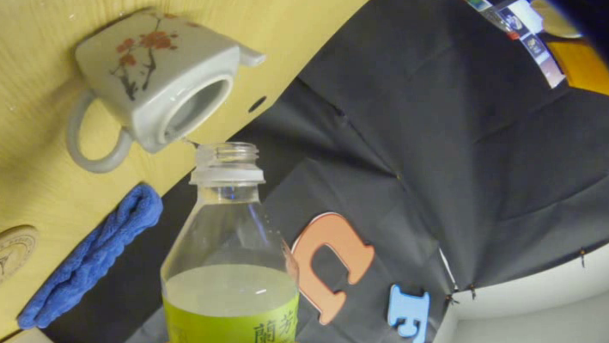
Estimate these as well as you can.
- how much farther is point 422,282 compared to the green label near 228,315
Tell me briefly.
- Around 1.089 m deeper.
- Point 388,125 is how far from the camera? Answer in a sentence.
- The depth is 1.031 m.
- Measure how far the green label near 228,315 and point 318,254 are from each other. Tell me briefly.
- About 0.780 m.
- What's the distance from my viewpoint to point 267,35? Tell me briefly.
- Depth: 0.352 m.
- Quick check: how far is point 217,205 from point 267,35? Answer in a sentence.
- I'd say 0.343 m.
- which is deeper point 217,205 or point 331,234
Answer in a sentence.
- Point 331,234, it's more distant.
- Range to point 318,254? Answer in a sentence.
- The depth is 0.823 m.
